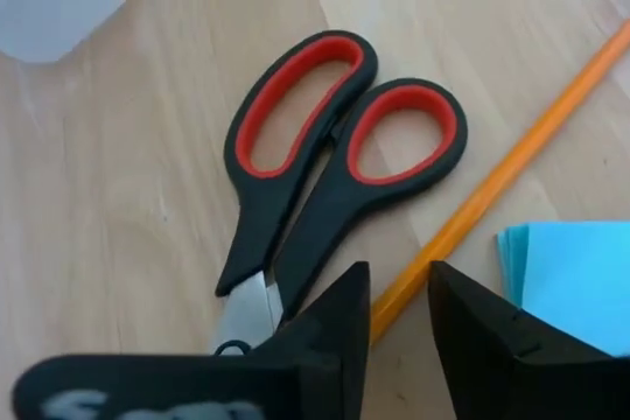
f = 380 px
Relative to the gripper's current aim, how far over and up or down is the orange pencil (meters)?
Left by 0.003 meters, then down by 0.007 meters.
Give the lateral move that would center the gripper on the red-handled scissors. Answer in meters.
Left by 0.014 meters.
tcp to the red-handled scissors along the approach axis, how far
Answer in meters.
Around 0.013 meters.
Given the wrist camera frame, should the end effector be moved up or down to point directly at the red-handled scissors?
Up.
